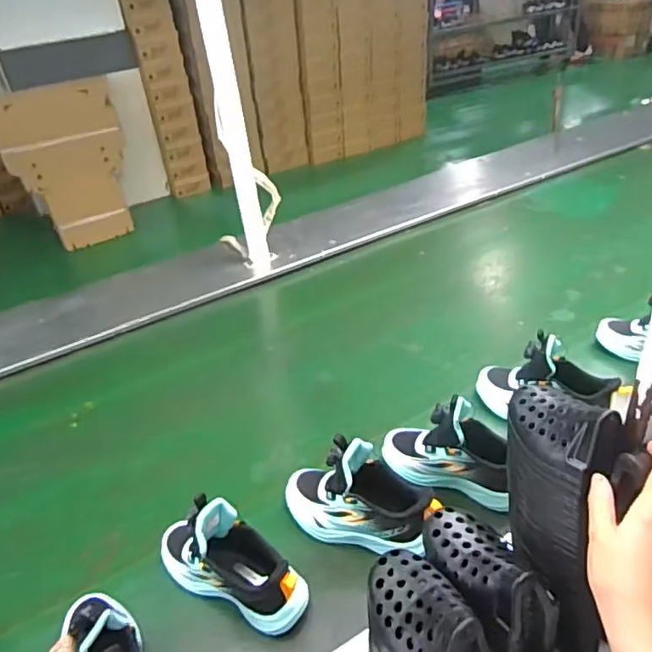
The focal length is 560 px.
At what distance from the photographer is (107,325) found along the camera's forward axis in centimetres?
112.8

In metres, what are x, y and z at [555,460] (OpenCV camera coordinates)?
(0.212, 0.124, 0.516)

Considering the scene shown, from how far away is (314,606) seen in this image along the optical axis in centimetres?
62.9

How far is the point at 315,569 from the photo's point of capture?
0.661 metres

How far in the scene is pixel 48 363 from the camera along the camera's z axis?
1.043 m

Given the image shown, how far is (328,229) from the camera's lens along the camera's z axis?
1.337 metres

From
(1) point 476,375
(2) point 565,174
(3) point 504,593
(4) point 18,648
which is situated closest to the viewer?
(3) point 504,593

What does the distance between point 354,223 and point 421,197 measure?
0.276 meters

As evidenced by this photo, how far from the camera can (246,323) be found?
1.136 m

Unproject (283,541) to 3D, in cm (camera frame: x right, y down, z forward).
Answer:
(-5.2, 26.6, 69.2)

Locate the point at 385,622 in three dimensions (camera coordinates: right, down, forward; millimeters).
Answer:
(51, 252, 476)

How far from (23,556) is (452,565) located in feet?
1.830

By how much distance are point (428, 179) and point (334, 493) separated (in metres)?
1.221

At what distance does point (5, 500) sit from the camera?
796 millimetres

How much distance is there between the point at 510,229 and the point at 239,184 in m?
0.659

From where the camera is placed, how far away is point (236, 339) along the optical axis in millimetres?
1092

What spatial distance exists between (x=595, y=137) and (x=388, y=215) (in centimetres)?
81.1

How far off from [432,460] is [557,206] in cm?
92.1

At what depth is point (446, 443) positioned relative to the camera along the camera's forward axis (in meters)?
0.708

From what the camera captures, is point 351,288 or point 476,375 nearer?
point 476,375

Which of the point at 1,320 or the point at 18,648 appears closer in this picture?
the point at 18,648

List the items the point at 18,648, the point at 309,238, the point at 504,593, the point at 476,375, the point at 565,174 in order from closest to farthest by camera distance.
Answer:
the point at 504,593 < the point at 18,648 < the point at 476,375 < the point at 309,238 < the point at 565,174
